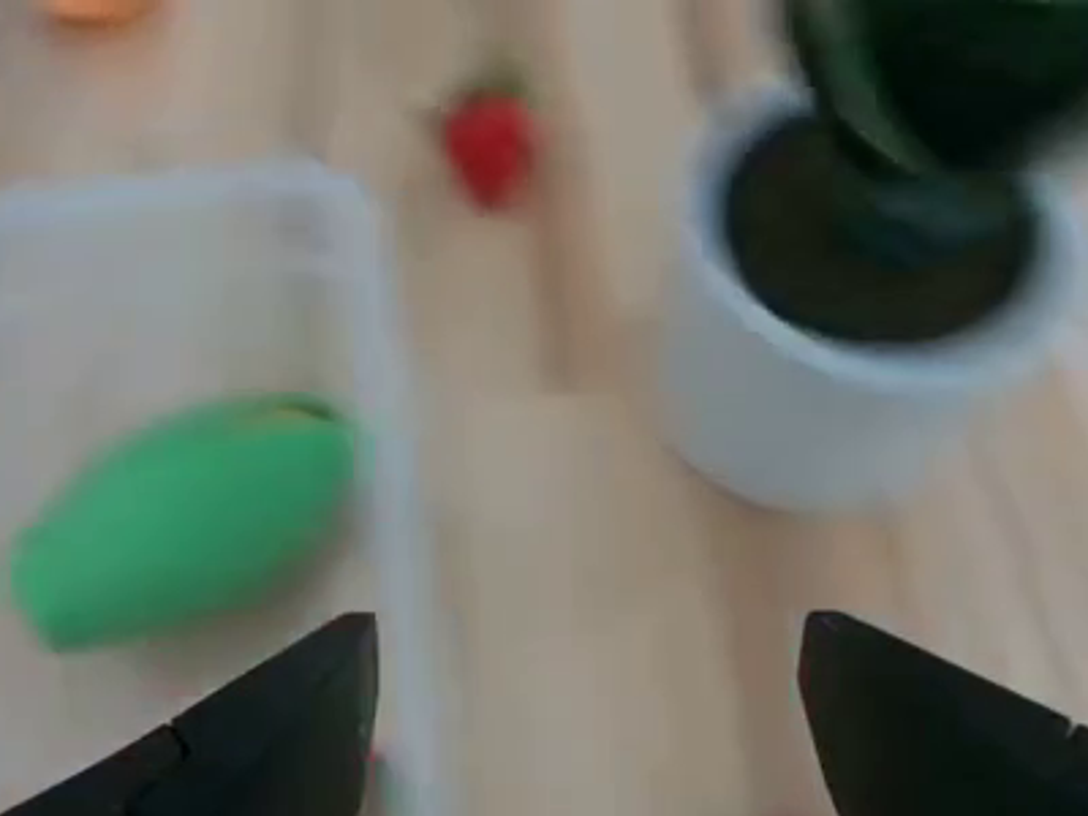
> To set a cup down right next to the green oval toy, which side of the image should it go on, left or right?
left
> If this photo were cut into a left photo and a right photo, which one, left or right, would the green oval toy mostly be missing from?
right
